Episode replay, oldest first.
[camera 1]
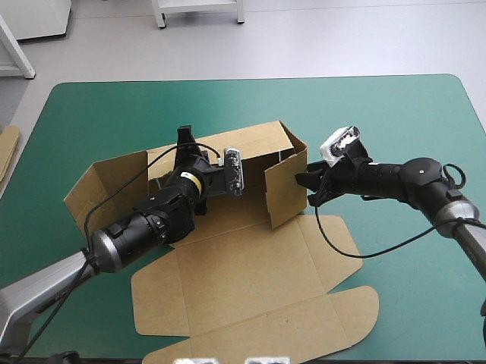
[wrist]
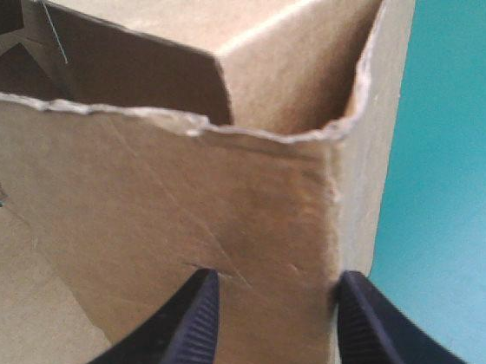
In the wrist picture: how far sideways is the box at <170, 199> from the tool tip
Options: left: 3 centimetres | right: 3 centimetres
left: 3 centimetres
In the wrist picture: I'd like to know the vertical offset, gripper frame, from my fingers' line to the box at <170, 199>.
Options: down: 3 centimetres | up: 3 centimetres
up: 3 centimetres
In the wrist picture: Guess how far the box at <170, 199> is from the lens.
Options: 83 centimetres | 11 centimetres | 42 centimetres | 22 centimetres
11 centimetres
